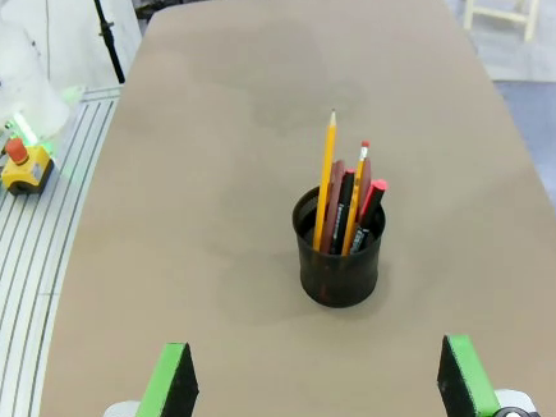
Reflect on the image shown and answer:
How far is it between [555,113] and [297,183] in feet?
6.674

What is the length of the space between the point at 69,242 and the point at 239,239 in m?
0.365

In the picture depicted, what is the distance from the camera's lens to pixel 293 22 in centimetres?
82.0

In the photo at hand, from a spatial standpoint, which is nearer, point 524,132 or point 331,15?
point 331,15

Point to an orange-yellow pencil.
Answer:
[322, 180]

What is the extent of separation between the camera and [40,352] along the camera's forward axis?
1.976 feet

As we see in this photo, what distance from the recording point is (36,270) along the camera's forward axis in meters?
0.694

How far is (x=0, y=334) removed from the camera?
62.5 centimetres

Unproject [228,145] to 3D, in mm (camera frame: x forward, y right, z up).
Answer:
(625, -68, 86)

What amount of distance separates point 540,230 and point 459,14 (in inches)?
102.63

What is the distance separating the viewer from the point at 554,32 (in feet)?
8.150

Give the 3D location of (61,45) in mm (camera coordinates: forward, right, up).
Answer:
(1829, -969, 724)

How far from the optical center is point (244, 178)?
58.2 centimetres

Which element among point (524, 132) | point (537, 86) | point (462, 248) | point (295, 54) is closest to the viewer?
point (462, 248)

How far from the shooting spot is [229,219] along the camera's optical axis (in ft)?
1.790

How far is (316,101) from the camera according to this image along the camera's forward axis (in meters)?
0.664

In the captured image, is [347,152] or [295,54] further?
[295,54]

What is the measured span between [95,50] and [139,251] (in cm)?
175.0
